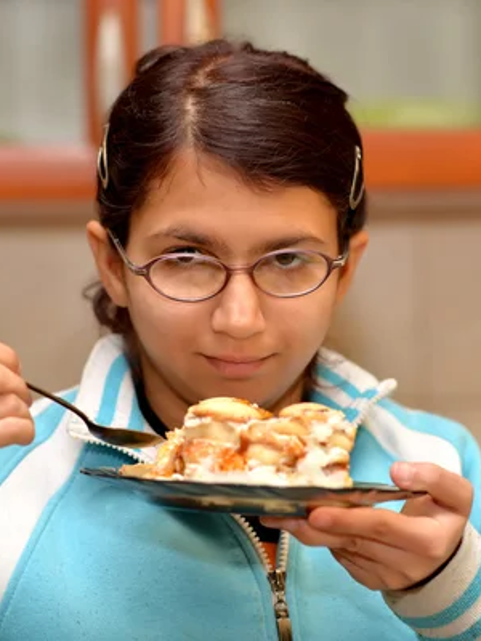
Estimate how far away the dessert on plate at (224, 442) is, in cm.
113.3
